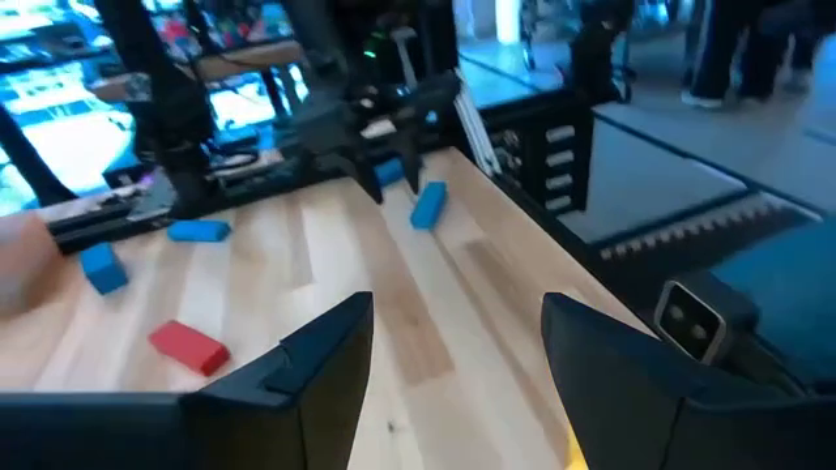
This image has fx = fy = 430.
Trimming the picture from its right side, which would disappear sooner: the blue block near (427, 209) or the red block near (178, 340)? the blue block
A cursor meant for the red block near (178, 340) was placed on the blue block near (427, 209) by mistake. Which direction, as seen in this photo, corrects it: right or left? left
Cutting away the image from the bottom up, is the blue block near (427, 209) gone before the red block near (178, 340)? no
